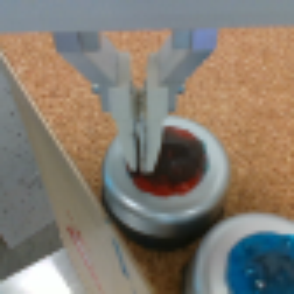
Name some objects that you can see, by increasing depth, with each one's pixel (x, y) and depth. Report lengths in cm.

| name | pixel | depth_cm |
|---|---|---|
| silver round container | [204, 274] | 15.4 |
| silver round container | [155, 222] | 17.6 |
| cardboard box | [96, 250] | 30.7 |

